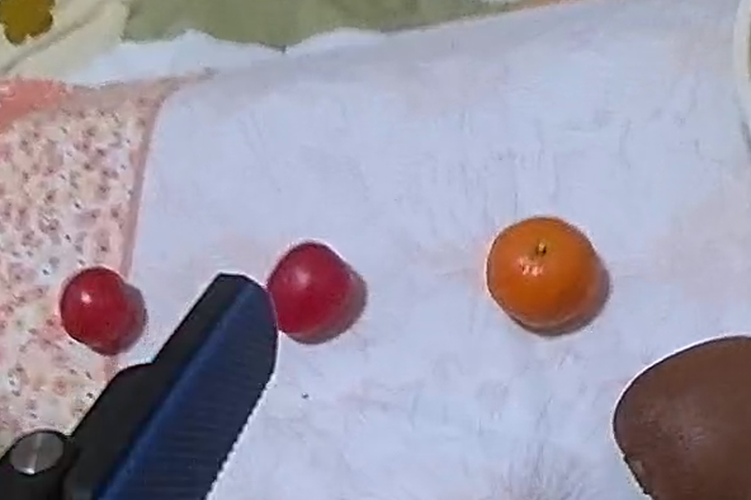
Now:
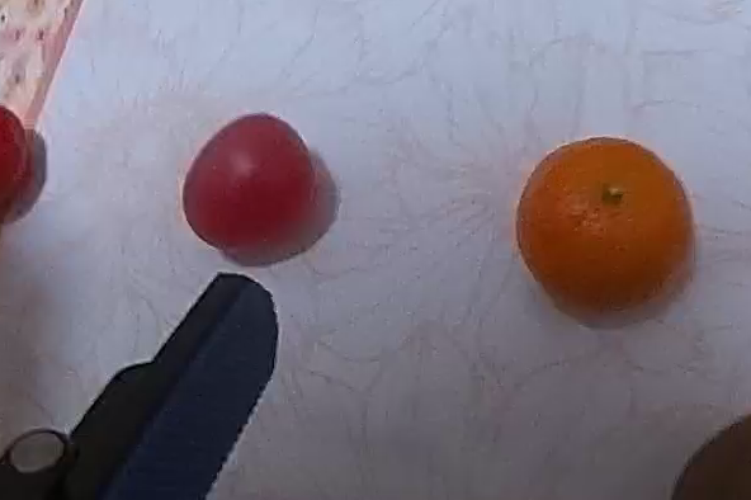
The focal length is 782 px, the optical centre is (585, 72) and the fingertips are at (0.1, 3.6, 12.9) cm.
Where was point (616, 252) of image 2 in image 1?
[550, 285]
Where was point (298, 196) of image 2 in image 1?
[342, 292]
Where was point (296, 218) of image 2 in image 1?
[342, 307]
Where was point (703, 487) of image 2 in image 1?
[630, 414]
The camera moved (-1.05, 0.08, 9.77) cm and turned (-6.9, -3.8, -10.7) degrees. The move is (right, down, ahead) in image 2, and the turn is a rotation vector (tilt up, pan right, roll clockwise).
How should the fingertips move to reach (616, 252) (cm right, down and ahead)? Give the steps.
Match in image 1: (550, 285)
Lens distortion: too large to triangulate
Depth by eye ≈ 15.1 cm
Right of the camera = (x - centre x) · depth / focal length = (616 - 585) · 15.1 / 782 = 0.6 cm
Down from the camera = (y - centre y) · depth / focal length = (252 - 72) · 15.1 / 782 = 3.5 cm
Offset = (right, down, depth) - fingertips = (0.6, 3.5, 15.1) - (0.1, 3.6, 12.9) = (0.5, -0.1, 2.2) cm
Between the fingers? no
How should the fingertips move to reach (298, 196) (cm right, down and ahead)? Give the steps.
Match in image 1: (342, 292)
Lens distortion: too large to triangulate
Depth by eye ≈ 17.1 cm
Right of the camera ≈ -6.6 cm
Down from the camera ≈ 2.9 cm
Offset = (right, down, depth) - fingertips = (-6.6, 2.9, 17.1) - (0.1, 3.6, 12.9) = (-6.7, -0.7, 4.2) cm
Between the fingers? no
